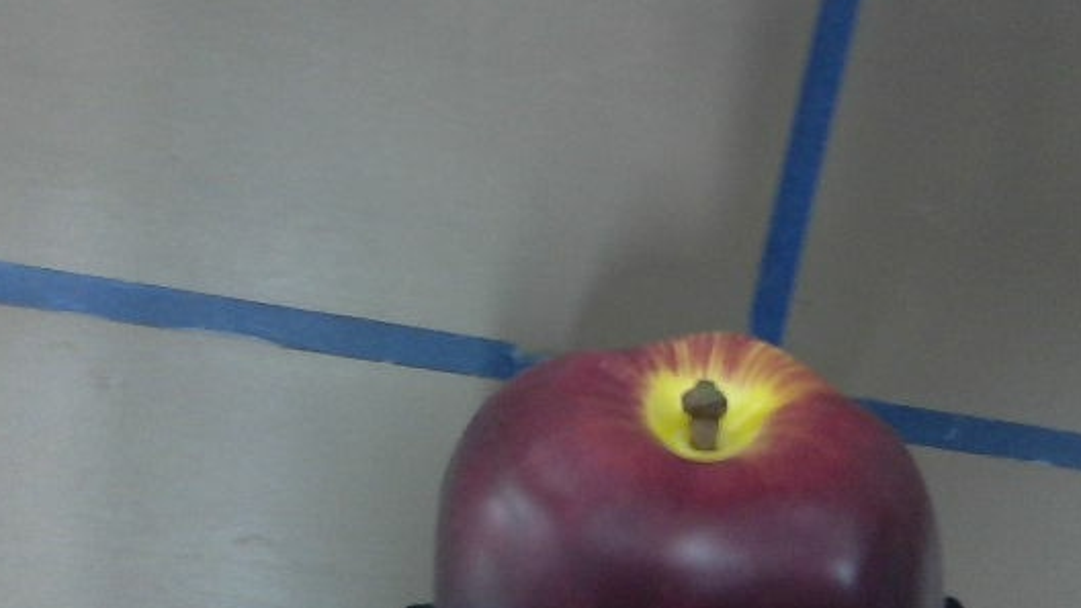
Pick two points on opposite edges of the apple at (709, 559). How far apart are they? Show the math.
Real size ≈ 7.7 cm
Edges: (437, 559), (938, 559)
Size in the image = 938 − 437 = 501 px
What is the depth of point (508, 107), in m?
0.23
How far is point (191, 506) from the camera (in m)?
0.23
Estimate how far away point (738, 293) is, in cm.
23.9
